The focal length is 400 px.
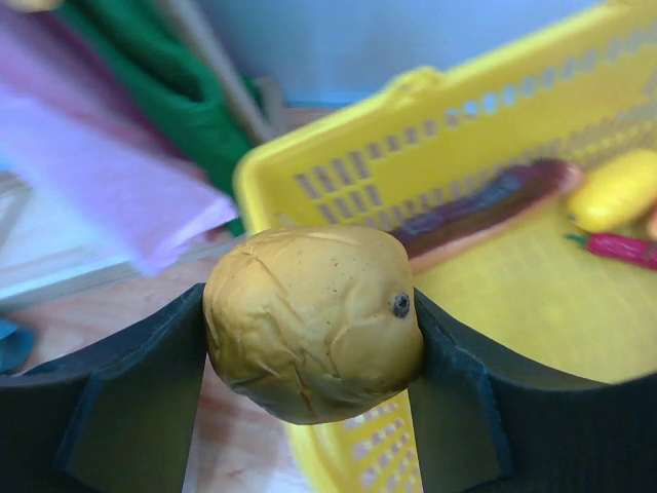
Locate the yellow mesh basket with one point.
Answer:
(338,174)

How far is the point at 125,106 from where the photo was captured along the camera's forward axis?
10.72 inches

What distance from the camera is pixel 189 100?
0.887 ft

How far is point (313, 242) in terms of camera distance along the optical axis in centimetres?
11.6

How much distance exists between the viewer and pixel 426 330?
0.112m

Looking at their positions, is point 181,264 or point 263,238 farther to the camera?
point 181,264

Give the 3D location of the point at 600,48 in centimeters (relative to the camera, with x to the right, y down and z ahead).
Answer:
(20.6, -14.6, 29.6)

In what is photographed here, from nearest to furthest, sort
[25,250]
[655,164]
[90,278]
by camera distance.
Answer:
1. [655,164]
2. [90,278]
3. [25,250]

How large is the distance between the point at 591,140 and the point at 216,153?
36.9 cm

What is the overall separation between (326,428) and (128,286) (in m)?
0.461

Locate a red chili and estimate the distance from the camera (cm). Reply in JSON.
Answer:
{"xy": [616, 249], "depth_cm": 40.7}

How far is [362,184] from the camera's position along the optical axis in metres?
0.355

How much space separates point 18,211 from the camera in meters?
0.686

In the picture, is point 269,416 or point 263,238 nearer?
point 263,238

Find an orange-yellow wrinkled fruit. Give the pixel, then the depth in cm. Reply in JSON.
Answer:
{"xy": [309, 318], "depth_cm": 10.3}

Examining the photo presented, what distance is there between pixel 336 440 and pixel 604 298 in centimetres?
35.2

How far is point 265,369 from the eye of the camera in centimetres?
10.5

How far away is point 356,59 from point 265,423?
0.477 meters

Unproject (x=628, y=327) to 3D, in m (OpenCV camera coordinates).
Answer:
(0.308, 0.085, 0.400)

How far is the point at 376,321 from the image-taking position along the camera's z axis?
0.344ft
